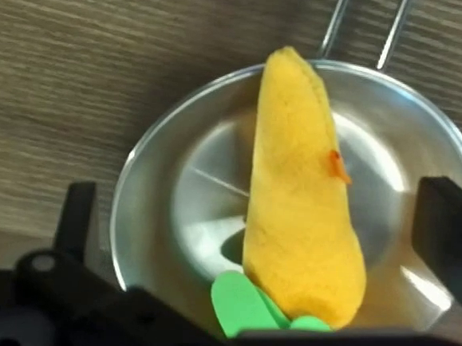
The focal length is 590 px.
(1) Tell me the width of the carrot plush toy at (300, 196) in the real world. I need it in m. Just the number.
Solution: 0.035
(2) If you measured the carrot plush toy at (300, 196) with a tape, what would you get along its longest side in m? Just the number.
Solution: 0.093
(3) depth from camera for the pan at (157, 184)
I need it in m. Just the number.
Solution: 0.234
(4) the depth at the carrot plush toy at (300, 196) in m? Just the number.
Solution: 0.202
